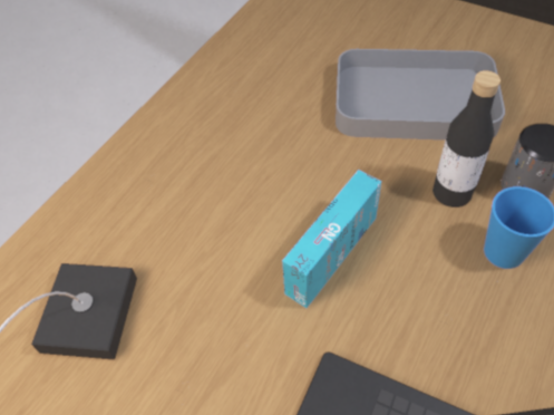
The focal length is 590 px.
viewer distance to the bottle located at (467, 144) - 31in
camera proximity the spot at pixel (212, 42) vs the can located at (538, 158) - The can located at (538, 158)
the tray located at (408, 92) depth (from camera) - 41in
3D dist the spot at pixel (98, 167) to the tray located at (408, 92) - 22in
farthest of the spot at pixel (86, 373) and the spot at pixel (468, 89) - The spot at pixel (468, 89)
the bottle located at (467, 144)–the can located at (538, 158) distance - 4in
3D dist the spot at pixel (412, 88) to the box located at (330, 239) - 17in
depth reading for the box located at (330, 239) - 30in
